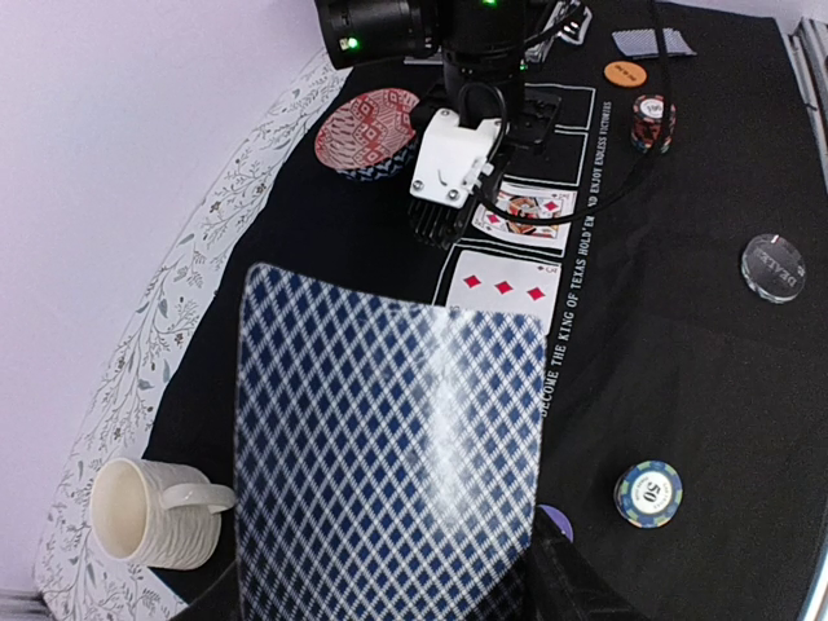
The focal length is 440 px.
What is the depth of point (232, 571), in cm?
6.4
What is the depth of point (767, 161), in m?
0.315
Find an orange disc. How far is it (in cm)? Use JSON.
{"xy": [625, 74], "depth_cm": 41.0}
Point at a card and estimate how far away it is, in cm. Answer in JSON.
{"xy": [487, 281], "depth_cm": 35.0}
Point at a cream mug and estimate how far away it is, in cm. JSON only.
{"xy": [153, 510], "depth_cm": 27.3}
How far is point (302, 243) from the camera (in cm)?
44.1
